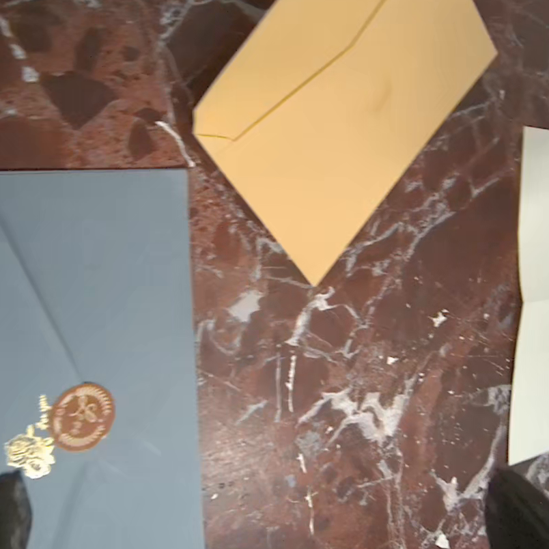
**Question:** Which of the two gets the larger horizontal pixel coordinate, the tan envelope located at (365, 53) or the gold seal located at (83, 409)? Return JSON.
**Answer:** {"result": "the tan envelope"}

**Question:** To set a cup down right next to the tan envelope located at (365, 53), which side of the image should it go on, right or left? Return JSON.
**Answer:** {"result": "right"}

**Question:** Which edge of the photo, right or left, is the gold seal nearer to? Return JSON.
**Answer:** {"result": "left"}

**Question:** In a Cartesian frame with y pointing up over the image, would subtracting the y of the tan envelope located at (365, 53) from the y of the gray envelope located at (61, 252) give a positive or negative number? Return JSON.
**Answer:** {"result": "negative"}

